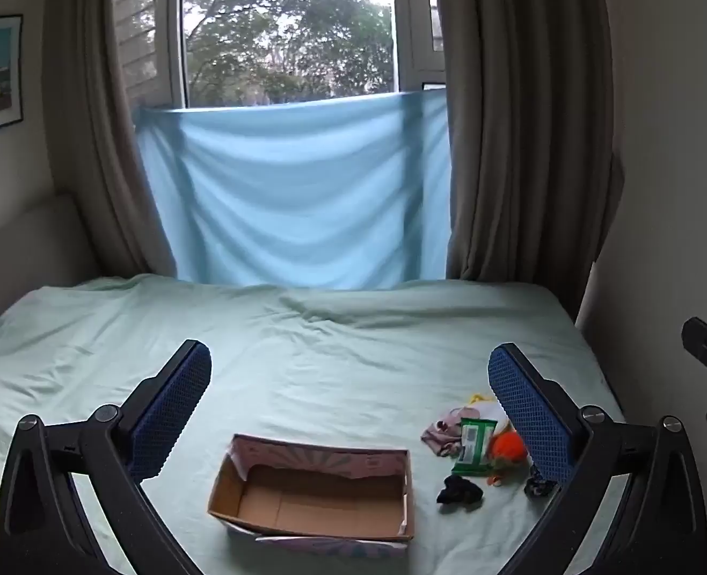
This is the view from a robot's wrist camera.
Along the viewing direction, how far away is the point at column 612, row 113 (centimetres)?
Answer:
Looks like 64.2 centimetres.
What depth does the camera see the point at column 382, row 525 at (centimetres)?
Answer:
Around 47.5 centimetres.
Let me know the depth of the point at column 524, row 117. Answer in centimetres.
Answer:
That's 76.8 centimetres.
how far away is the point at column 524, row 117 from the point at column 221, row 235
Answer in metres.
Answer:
approx 1.188 metres
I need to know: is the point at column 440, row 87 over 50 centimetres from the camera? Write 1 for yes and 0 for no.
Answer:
1
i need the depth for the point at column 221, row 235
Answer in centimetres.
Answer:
Roughly 126.4 centimetres from the viewpoint.
